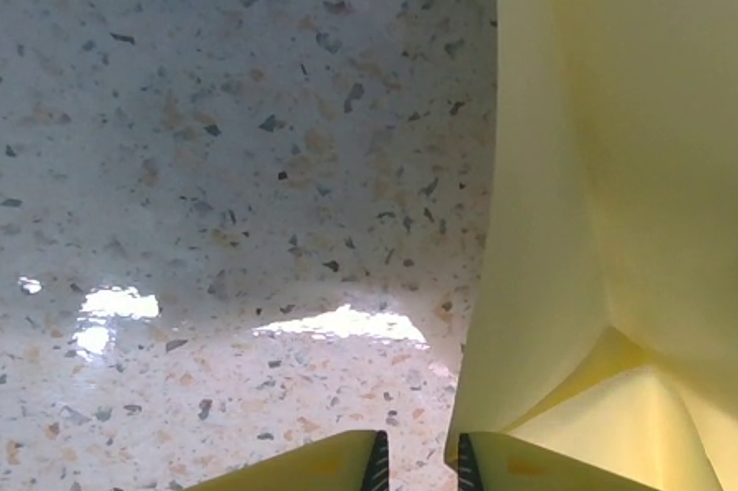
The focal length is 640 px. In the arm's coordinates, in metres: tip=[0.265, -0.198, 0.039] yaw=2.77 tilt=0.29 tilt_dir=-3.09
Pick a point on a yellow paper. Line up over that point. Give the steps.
Yellow paper: at (720, 135)
Where the gripper would land: (382, 353)
Error right in the picture ≈ 0.058 m
Error up in the picture ≈ 0.040 m
Picture right, in the arm's axes = (cos(yaw), sin(yaw)) = (cos(2.77), sin(2.77)) = (-0.932, 0.363)
Picture up, in the arm's axes = (-sin(yaw), cos(yaw)) = (-0.363, -0.932)
Move = error right × picture right + error up × picture up = 0.058 × (-0.932, 0.363) + 0.040 × (-0.363, -0.932) = (-0.069, -0.016) m
Goal = tip + move = (0.265, -0.198) + (-0.069, -0.016) = (0.196, -0.214) m
Distance to move = √((-0.069)² + (-0.016)²) = 0.071 m
Lined up already (within 0.02 m)? 0.071 ≥ 0.02, so no
